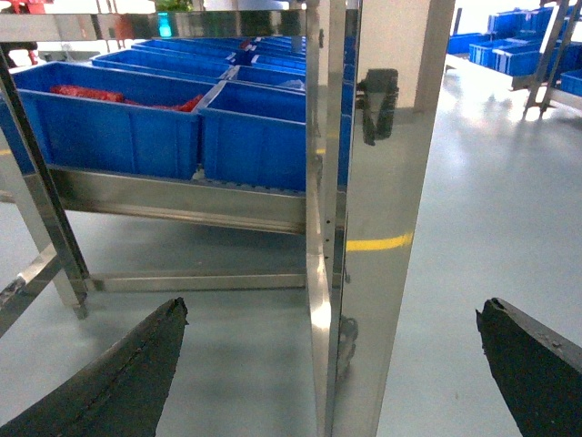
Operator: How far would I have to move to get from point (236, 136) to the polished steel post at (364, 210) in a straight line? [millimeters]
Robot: 705 millimeters
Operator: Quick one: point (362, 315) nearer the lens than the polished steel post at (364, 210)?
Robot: No
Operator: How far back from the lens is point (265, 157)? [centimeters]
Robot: 87.3 centimeters
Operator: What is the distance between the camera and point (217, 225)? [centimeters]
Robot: 89.2 centimeters
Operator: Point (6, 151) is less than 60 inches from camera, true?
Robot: Yes
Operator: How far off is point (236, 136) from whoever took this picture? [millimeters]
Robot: 840 millimeters
